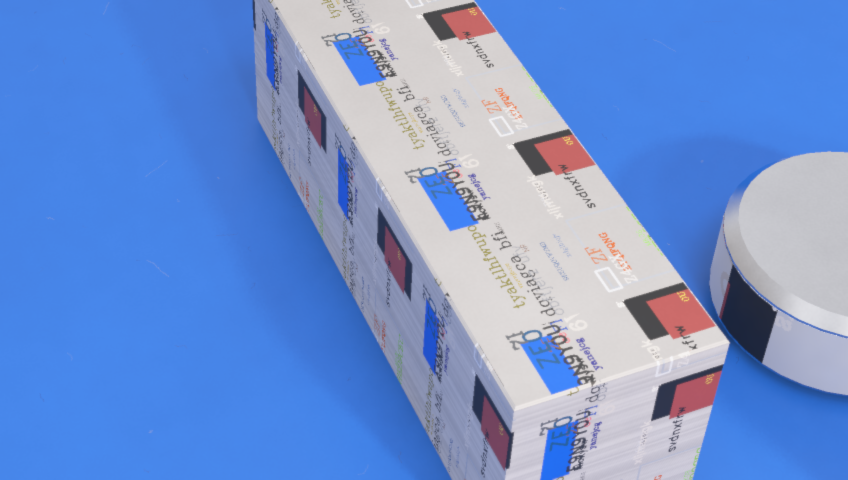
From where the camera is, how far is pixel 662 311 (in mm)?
417

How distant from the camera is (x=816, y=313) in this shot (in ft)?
1.531

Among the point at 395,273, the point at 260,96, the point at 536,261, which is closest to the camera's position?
the point at 536,261

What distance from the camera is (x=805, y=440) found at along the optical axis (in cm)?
47.5

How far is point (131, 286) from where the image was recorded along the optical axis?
1.670 feet

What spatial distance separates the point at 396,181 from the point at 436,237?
2.5 centimetres

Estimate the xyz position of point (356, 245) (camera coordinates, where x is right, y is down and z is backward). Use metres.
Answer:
(-0.021, 0.002, -0.489)

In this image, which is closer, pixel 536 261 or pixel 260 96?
pixel 536 261

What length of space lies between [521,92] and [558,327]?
0.098 metres

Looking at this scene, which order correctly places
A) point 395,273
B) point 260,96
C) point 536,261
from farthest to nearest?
point 260,96 > point 395,273 > point 536,261

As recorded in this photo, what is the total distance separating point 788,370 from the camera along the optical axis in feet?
1.587

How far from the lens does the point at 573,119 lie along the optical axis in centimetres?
57.9

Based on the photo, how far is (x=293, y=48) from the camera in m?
0.499

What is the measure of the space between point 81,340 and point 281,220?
0.272 feet

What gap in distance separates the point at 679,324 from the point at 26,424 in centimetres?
19.9

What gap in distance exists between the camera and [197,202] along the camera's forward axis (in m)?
0.539

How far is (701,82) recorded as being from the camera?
1.960 feet

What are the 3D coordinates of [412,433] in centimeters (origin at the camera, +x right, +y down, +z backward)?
(-0.4, 5.9, -47.0)

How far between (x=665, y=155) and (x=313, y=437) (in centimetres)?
18.1

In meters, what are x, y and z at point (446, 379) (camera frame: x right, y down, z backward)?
(0.006, 0.040, -0.438)

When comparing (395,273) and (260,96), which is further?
(260,96)

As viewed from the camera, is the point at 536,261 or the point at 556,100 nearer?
the point at 536,261
